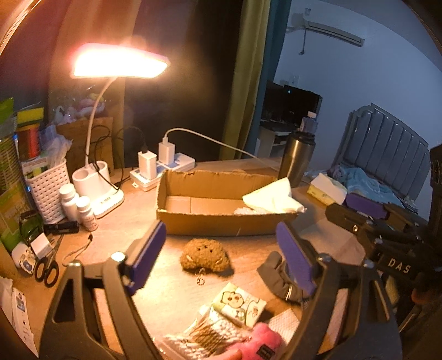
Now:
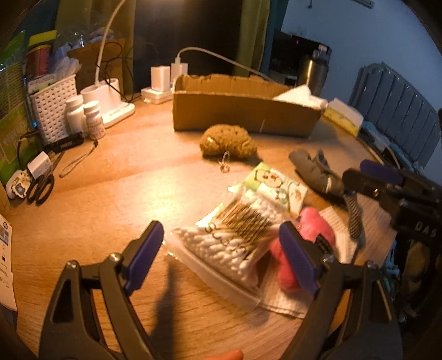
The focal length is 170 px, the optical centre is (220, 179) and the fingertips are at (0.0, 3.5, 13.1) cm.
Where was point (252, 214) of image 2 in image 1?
[214, 332]
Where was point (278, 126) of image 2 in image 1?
[255, 229]
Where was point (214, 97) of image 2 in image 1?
[193, 216]
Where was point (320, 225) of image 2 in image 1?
[266, 338]
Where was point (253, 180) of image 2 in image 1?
[219, 302]
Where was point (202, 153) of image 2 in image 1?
[182, 267]
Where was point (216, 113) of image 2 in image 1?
[196, 226]
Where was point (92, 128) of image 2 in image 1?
[86, 222]
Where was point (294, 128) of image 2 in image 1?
[270, 229]
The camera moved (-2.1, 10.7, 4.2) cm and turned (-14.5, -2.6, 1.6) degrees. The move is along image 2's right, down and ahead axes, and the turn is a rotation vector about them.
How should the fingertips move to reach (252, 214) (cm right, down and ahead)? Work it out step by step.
Same point in image 1: (214, 332)
Lens distortion: too large to triangulate
Depth ~ 12.7 cm
Right of the camera = (x - centre x) * depth / focal length = (252 - 220) * 12.7 / 170 = 2.4 cm
Down from the camera = (y - centre y) * depth / focal length = (214 - 179) * 12.7 / 170 = 2.6 cm
Offset = (right, down, depth) - fingertips = (2.4, 2.6, 12.7) - (0.0, 3.5, 13.1) = (2.4, -0.9, -0.4) cm
Is that point where the fingertips would close? maybe
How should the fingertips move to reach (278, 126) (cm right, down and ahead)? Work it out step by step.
Same point in image 1: (255, 229)
Lens distortion: too large to triangulate
Depth ~ 27.3 cm
Right of the camera ~ 10.1 cm
Down from the camera ~ -9.1 cm
Offset = (right, down, depth) - fingertips = (10.1, -9.1, 27.3) - (0.0, 3.5, 13.1) = (10.1, -12.6, 14.2) cm
Is that point where the fingertips would close? no
